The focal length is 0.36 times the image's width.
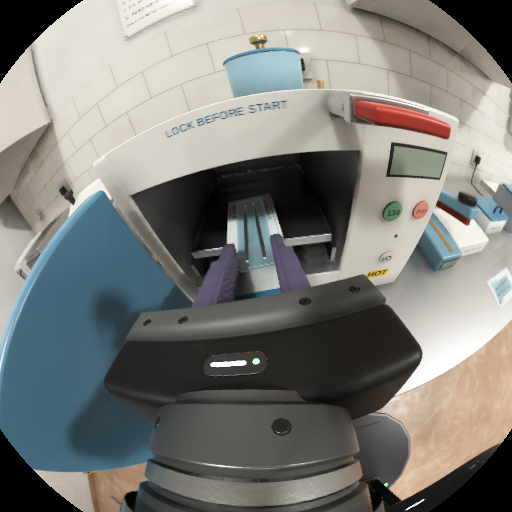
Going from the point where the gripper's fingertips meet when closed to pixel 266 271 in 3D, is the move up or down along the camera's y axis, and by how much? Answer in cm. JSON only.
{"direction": "down", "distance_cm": 2.1}

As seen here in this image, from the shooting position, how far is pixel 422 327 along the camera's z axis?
207 millimetres

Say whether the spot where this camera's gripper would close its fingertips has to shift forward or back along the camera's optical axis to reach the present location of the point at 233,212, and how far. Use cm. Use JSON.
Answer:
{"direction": "forward", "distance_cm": 7.0}

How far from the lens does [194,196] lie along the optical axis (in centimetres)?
29.9

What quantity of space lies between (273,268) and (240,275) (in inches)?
1.31

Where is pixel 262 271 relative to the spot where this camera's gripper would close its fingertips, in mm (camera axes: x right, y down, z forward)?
(8, 21, -5)

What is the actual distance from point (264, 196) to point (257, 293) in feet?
0.523

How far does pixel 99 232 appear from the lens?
0.360 ft

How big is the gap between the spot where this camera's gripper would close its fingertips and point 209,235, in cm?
12.5

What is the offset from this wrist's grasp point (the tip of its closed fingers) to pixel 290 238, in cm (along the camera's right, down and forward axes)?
(4.6, -1.6, 5.0)

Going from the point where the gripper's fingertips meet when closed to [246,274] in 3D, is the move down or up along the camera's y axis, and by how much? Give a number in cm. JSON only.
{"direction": "down", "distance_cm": 2.4}

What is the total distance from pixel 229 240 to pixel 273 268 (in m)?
0.069

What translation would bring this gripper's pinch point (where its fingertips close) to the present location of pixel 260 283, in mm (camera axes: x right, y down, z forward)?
(6, 32, -13)

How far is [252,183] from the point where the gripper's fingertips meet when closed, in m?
0.237

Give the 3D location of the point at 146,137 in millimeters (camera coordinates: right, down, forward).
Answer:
(-85, -92, 106)

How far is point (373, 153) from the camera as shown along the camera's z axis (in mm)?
115

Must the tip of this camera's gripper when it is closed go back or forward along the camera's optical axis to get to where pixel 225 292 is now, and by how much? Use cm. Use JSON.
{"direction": "back", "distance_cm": 6.7}

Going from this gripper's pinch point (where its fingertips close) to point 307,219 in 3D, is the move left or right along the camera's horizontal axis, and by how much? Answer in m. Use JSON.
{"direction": "right", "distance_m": 0.078}

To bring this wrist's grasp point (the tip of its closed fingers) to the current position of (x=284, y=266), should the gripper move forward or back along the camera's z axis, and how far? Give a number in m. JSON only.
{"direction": "back", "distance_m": 0.070}

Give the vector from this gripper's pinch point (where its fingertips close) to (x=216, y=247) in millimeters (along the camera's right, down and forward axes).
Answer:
(-52, -5, 65)
